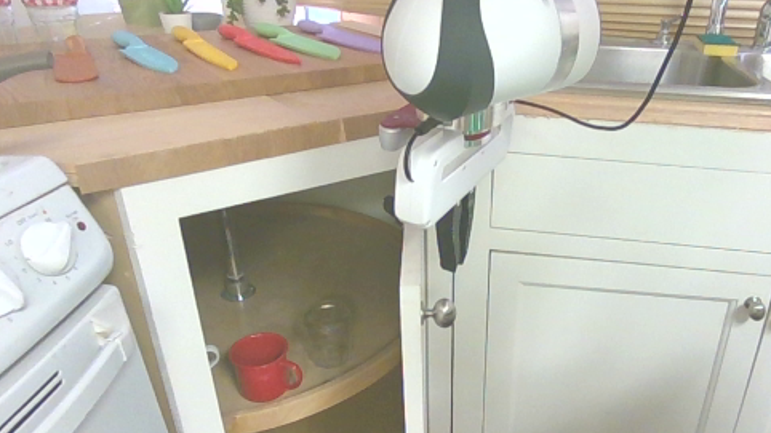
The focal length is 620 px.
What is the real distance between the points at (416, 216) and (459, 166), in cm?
7.5
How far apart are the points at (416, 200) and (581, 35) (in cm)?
19.5
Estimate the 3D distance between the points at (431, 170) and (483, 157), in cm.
11.7
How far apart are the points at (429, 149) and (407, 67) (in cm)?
12.3
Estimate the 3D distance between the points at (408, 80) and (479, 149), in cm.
20.8
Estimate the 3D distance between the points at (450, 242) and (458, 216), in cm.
3.1
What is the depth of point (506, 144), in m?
0.696
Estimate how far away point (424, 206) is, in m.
0.554
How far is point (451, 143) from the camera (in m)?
0.569
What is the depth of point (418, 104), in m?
0.443
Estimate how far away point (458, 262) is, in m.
0.681
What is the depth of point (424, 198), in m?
0.550
